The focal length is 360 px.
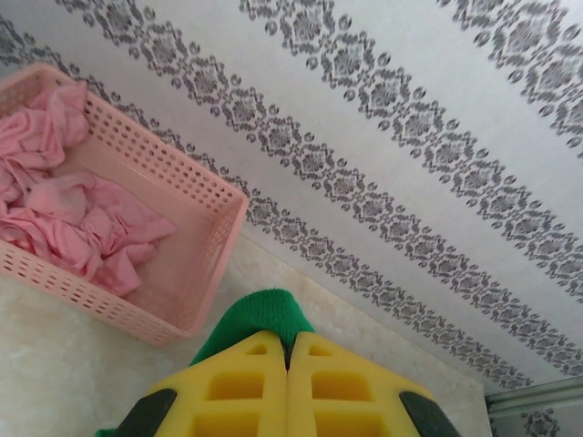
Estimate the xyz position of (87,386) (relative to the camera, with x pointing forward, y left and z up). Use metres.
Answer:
(0.386, 0.215, -0.180)

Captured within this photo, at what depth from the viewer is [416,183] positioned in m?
0.50

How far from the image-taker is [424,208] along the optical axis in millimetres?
530

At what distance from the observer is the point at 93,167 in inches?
20.56

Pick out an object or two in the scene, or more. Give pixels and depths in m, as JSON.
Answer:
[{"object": "patterned back wall", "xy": [409, 109], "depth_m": 0.435}, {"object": "pink plastic lattice basket", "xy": [183, 183], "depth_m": 0.568}]

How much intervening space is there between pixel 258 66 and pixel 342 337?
0.48 m

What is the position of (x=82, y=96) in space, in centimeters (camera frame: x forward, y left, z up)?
(47.5, 27.2, 16.8)

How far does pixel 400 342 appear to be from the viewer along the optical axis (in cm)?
74.7

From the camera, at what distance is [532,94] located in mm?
397

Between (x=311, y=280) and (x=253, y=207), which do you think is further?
(x=311, y=280)

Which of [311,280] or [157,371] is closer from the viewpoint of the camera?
[157,371]

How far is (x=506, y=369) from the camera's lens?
30.73 inches

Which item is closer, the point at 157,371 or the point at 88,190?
the point at 157,371

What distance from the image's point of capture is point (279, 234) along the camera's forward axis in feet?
2.04

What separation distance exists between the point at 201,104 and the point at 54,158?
0.20 m

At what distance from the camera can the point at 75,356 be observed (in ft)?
1.29

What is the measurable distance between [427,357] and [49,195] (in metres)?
0.76

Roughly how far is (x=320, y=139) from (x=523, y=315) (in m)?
0.51
